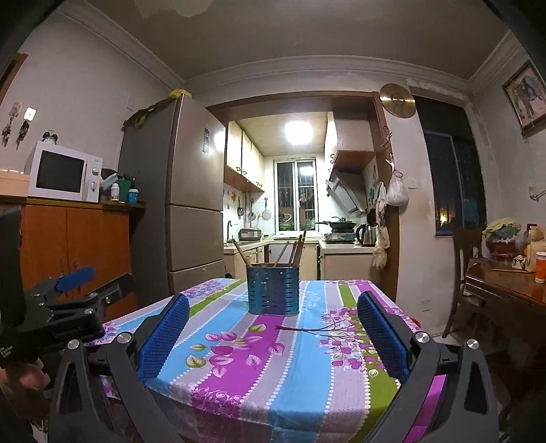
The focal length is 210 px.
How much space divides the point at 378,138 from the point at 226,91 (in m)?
1.46

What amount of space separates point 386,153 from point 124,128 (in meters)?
2.03

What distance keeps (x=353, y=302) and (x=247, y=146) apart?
2688 mm

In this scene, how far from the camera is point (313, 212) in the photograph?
12.405 ft

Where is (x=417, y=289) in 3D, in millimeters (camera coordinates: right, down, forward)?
(1157, 453, 1331)

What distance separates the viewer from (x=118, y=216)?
88.4 centimetres

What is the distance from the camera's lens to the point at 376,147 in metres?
1.58

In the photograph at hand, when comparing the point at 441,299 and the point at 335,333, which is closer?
the point at 335,333

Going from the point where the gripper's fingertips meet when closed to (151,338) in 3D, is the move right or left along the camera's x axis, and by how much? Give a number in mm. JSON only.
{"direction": "left", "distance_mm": 54}

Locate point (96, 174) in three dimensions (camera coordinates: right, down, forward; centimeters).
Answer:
(-88.2, -29.0, 74.9)

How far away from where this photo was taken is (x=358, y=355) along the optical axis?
0.32 metres

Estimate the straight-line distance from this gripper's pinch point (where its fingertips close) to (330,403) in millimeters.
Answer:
222

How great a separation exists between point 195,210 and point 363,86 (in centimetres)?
172.3

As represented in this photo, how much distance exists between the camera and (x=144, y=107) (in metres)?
1.32

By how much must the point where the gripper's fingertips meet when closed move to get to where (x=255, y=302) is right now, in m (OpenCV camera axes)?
(-0.049, 0.163, 0.443)

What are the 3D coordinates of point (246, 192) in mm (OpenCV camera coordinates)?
(-459, -719, 3748)

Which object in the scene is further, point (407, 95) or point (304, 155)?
point (304, 155)

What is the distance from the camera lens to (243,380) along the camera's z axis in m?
0.27

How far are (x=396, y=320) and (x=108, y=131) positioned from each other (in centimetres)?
171.1

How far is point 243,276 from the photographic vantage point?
2092 millimetres

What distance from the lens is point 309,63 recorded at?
4.730ft

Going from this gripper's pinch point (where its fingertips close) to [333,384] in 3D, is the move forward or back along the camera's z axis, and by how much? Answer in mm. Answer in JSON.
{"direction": "forward", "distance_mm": 118}

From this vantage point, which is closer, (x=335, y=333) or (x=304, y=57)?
(x=335, y=333)

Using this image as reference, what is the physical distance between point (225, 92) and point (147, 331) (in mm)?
2128

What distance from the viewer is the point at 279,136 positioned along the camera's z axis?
2873mm

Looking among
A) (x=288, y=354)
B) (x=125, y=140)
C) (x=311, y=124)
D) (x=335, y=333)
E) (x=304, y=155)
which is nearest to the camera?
(x=288, y=354)

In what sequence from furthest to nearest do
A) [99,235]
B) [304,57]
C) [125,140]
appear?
[304,57]
[125,140]
[99,235]
